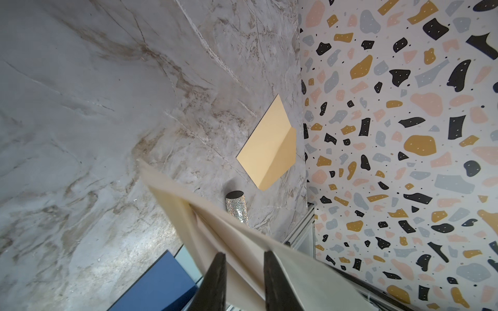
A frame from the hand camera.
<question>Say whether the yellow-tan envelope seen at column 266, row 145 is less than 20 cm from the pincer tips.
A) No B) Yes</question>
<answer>A</answer>
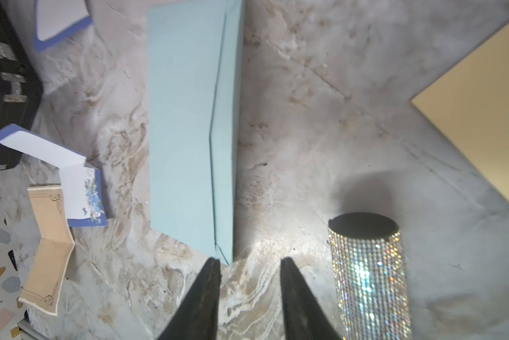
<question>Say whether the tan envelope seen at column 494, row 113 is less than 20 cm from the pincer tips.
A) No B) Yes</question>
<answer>B</answer>
